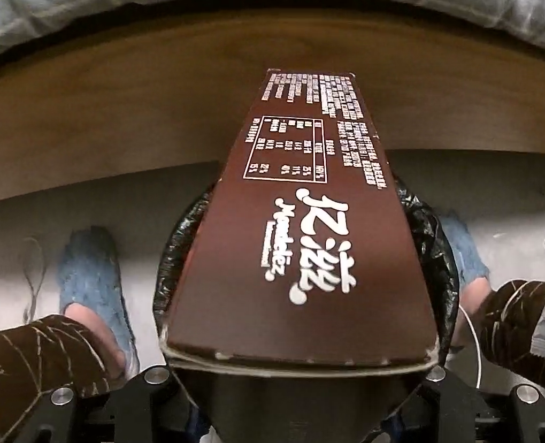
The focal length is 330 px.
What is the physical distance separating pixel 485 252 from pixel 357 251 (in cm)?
65.5

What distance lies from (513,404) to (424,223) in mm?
259

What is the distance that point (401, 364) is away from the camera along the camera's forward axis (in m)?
0.047

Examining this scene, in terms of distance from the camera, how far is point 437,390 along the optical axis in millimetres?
67

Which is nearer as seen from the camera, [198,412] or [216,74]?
[198,412]

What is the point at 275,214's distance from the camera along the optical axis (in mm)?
70

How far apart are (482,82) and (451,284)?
0.620ft

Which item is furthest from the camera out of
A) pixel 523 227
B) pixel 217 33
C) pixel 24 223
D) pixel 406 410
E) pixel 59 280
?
pixel 523 227

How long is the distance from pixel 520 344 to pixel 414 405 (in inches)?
14.04

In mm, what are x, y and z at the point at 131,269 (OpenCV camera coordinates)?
(-241, 79, 524)

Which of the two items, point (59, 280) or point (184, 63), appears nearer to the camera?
point (184, 63)

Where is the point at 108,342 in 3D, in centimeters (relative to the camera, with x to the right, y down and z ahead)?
(-24.8, 17.7, 42.4)

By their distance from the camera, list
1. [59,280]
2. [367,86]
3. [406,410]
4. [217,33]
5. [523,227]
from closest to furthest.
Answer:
1. [406,410]
2. [217,33]
3. [367,86]
4. [59,280]
5. [523,227]

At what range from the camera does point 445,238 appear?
293 millimetres

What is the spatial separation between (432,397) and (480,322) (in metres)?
0.418

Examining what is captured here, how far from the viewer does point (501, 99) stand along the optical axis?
0.231m

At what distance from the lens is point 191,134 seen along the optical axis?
25.5cm

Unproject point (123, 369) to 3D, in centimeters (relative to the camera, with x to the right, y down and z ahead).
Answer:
(-24.1, 23.1, 44.8)

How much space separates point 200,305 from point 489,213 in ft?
2.336

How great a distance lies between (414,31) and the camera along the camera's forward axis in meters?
0.163

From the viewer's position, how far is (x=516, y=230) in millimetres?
585

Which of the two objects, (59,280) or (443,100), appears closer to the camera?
(443,100)

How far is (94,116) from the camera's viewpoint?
8.11 inches
